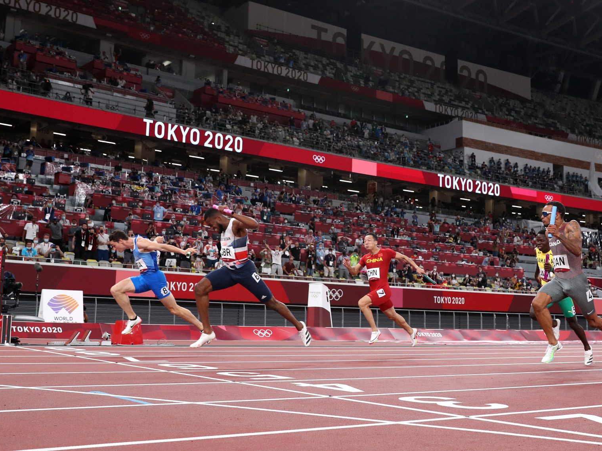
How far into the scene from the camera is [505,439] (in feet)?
13.2

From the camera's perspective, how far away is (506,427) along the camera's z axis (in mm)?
4418

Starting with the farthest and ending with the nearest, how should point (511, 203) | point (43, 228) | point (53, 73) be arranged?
point (511, 203) > point (53, 73) > point (43, 228)

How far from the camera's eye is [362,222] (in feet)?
121

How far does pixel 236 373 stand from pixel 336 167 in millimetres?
35706

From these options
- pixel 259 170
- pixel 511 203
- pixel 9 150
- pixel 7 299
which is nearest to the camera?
pixel 7 299

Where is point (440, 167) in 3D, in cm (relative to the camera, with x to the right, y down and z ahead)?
(991, -413, 4806)

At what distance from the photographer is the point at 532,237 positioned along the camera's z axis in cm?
4504

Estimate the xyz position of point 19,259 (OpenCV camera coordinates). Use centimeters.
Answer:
(-860, 103, 2136)

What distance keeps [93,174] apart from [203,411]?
2667 cm

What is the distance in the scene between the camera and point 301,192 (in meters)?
39.3

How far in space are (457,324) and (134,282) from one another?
2085 centimetres

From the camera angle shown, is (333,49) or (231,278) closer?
(231,278)

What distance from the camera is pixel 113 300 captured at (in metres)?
23.2

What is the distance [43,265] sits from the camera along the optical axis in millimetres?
21838

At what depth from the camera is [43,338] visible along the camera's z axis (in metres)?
14.8

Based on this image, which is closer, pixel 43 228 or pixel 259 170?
pixel 43 228

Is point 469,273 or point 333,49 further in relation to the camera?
point 333,49

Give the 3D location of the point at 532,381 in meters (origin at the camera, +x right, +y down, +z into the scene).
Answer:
(2.61, 1.76, 7.62)

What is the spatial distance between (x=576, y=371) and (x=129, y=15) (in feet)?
136

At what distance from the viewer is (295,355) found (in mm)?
11611

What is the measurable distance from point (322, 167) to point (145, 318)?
21666mm

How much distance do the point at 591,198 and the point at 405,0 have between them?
21.7 m
